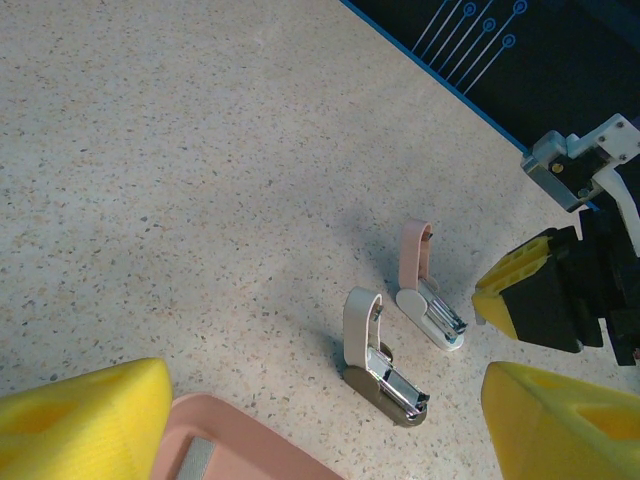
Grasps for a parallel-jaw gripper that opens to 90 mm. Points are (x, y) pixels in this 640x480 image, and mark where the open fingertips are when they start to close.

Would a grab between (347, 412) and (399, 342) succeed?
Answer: Yes

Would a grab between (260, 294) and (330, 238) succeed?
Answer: No

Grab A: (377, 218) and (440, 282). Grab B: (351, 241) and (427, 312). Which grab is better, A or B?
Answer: A

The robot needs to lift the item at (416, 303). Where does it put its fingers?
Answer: [[413, 330], [432, 274]]

